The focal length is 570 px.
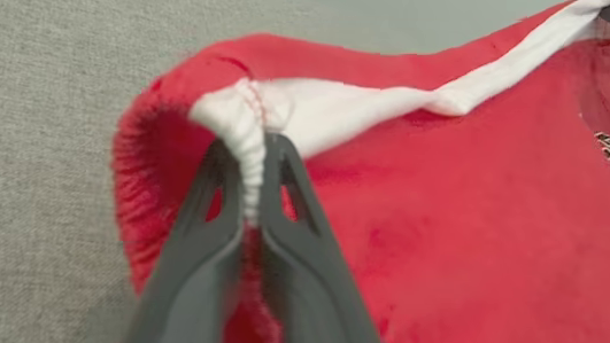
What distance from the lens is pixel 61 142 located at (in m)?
0.17

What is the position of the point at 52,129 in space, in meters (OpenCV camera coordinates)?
(-0.080, -0.013, 0.169)

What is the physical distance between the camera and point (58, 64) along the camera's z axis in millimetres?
189

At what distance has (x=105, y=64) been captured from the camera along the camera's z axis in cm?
20.1

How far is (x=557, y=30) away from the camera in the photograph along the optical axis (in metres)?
0.29

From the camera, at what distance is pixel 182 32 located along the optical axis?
0.790ft

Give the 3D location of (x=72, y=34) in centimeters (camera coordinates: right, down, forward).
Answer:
(-8.9, -5.3, 20.3)

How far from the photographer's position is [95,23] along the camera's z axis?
0.21m

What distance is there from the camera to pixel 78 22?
0.21m

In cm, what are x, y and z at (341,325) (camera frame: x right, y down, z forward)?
(0.4, 1.8, 6.9)

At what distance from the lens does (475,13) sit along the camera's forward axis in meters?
0.78

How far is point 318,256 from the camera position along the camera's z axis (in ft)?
0.26
